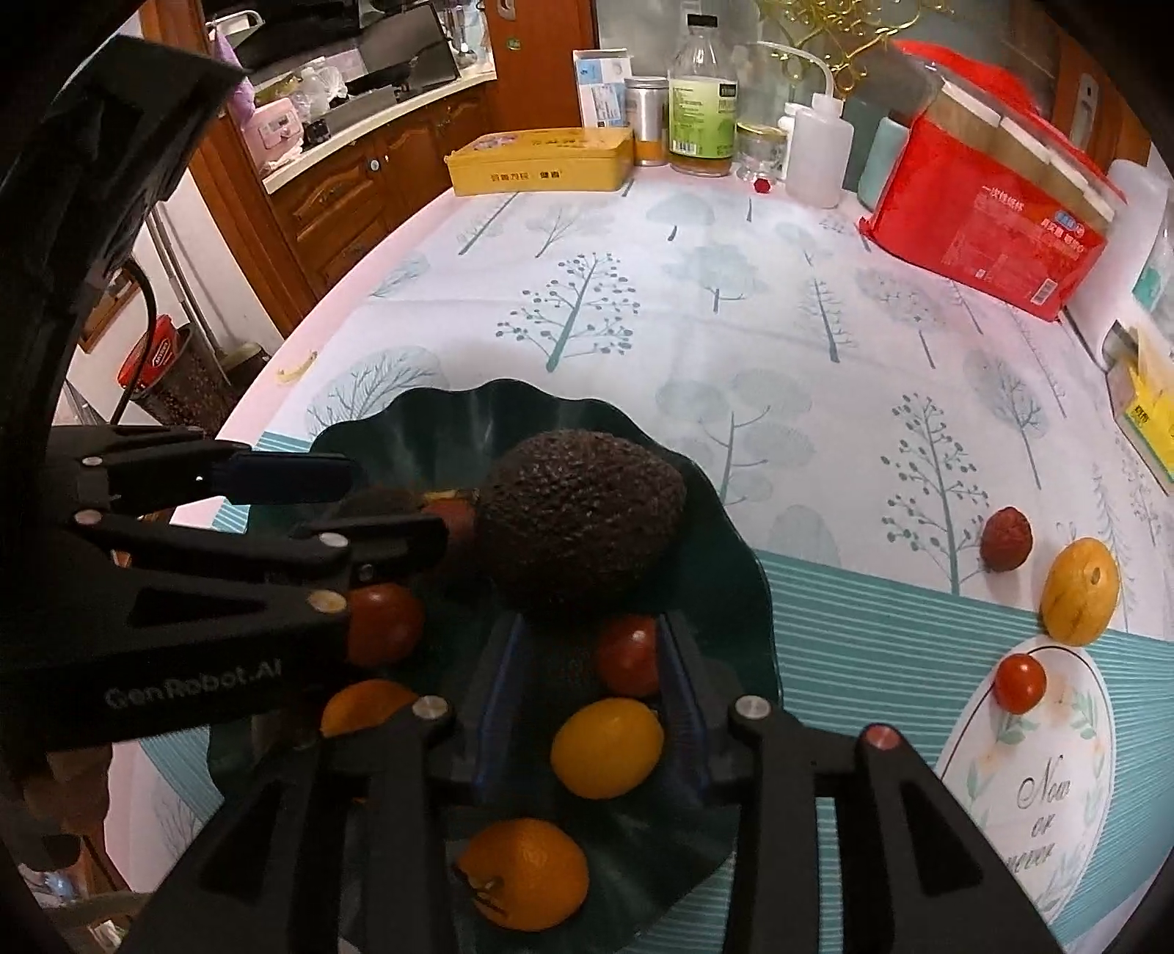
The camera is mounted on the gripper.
the large avocado grasp width: 6.6 cm
farther target (the dark green wavy plate, the red tomato): the dark green wavy plate
measured distance the yellow kumquat at pixel column 608, row 748 to the large avocado at pixel column 579, row 521: 6.7 cm
real distance the dark green wavy plate at pixel column 456, row 418 to the red tomato at pixel column 628, row 657: 12.8 cm
